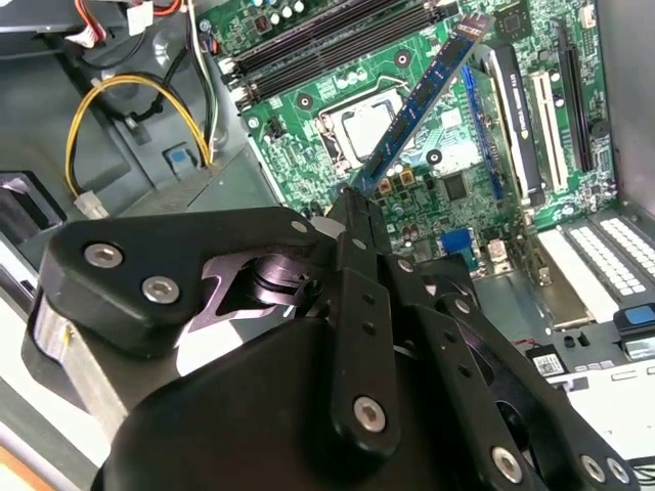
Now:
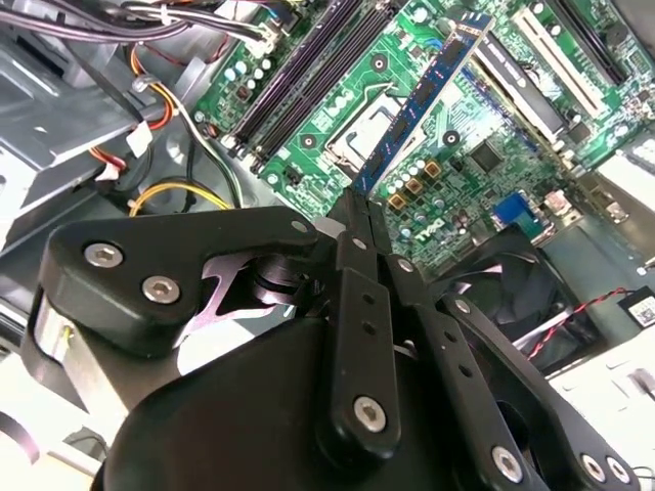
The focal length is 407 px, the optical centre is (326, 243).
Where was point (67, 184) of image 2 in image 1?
[30, 26]
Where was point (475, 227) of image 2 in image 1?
[419, 245]
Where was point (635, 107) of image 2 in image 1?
[585, 196]
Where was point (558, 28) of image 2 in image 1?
[562, 101]
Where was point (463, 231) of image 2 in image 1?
[408, 244]
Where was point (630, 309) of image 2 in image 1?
[534, 359]
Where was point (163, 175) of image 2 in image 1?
[139, 68]
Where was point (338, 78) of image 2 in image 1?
[360, 54]
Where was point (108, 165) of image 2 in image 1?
[88, 29]
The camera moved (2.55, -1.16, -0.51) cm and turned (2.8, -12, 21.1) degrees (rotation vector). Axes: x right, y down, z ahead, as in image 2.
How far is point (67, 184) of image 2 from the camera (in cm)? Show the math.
In image 1: (30, 26)
Lens distortion: small
With the camera's turn undone = (30, 26) rotated by (-2.8, 12, -21.1) degrees = (103, 165)
Disparity in x = 103 - 67 = 36 px
Pixels from centre = 103 - 326 = -223 px
Depth = (focal length * move right - pixels from centre * move ahead) / disparity = (407 * 2.55 - (-223) * (-0.51)) / 36 = (1037.85 - 113.73) / 36 = 924.12 / 36 = 25.7 cm
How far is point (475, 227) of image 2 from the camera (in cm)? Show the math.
In image 1: (419, 245)
Lens distortion: small
With the camera's turn undone = (419, 245) rotated by (-2.8, 12, -21.1) degrees = (510, 213)
Disparity in x = 510 - 475 = 35 px
Pixels from centre = 510 - 326 = 184 px
Depth = (focal length * move right - pixels from centre * move ahead) / disparity = (407 * 2.55 - 184 * (-0.51)) / 35 = (1037.85 - (-93.84)) / 35 = 1131.69 / 35 = 32.3 cm
